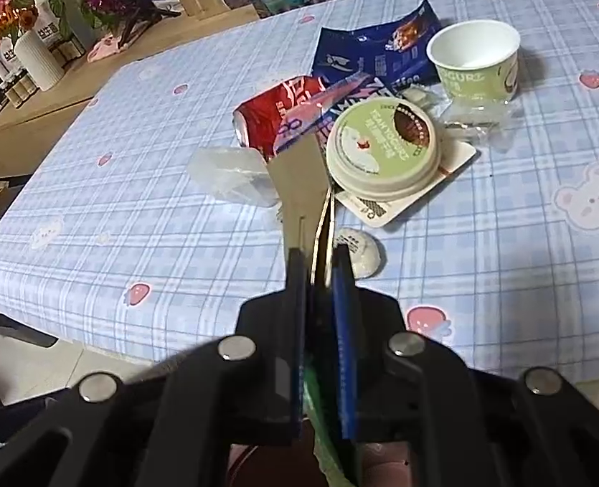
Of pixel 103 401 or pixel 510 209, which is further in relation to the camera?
pixel 510 209

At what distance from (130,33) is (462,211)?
44.20 inches

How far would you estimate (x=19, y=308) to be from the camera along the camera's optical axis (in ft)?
1.613

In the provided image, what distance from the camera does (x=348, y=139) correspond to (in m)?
0.330

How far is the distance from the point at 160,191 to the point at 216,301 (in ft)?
0.624

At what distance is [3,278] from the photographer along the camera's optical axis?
0.514 metres

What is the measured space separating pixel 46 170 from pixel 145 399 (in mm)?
736

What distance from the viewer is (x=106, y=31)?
1187 mm

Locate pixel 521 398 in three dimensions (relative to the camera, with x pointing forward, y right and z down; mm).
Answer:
(70, 39, 30)

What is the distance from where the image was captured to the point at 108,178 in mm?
555

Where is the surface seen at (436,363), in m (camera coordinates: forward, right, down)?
(0.080, 0.025, 0.024)

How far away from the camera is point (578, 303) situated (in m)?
0.232

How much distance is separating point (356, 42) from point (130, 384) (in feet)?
1.626

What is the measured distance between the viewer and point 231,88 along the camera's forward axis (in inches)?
22.60

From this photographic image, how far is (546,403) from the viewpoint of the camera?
6.6cm

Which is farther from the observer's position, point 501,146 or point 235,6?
point 235,6

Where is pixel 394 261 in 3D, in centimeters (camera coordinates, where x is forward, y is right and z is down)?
(31.1, 6.7, 1.4)

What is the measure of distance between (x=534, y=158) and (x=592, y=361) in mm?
167

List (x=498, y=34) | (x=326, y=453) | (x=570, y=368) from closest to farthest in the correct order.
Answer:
(x=326, y=453)
(x=570, y=368)
(x=498, y=34)

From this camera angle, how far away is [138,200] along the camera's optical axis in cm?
49.1

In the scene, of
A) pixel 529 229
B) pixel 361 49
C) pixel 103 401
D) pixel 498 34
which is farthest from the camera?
pixel 361 49

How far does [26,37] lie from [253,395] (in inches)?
56.44

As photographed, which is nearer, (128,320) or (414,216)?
(414,216)
